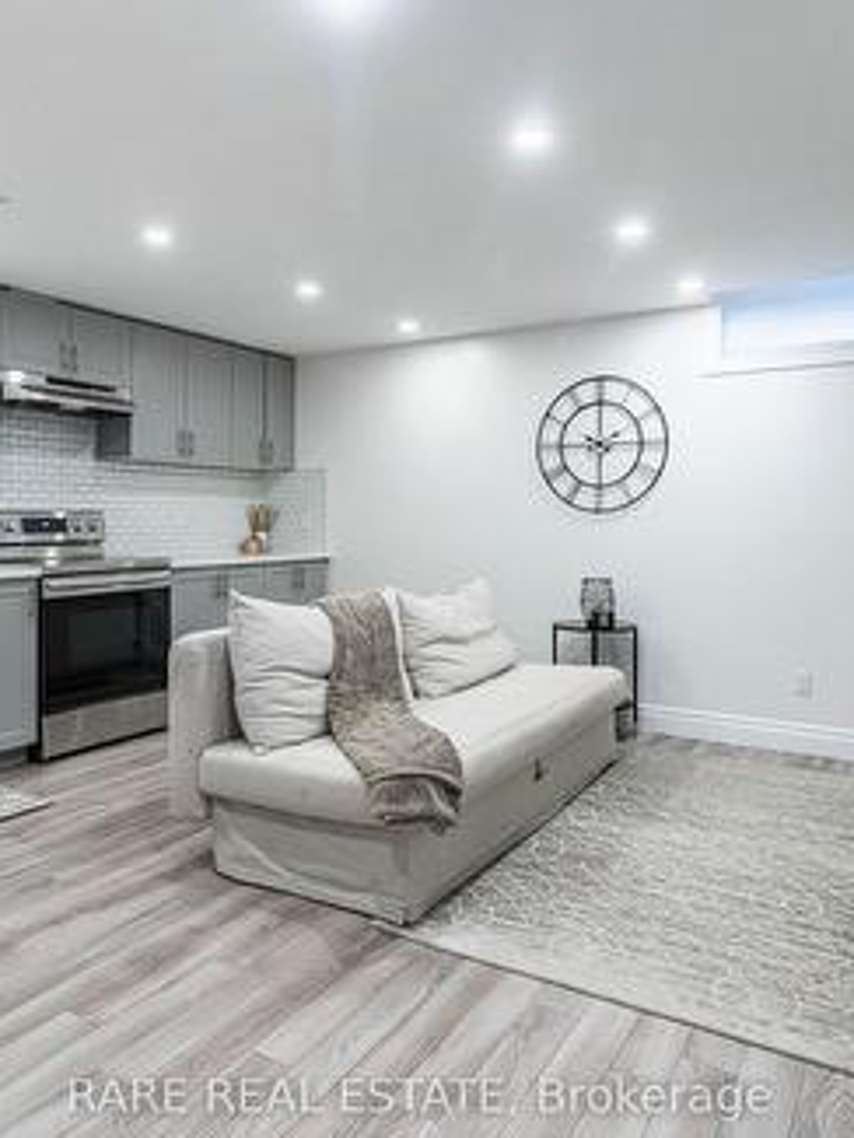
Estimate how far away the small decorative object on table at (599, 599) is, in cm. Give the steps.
Opposite edges: (597, 576), (597, 628)
True size ~ 30.8 cm
Size in the image = 628 - 576 = 52 px
Focal length ~ 860 px
Depth = focal length * true size / size in the image = 860 * 30.8 / 52 = 509.4 cm
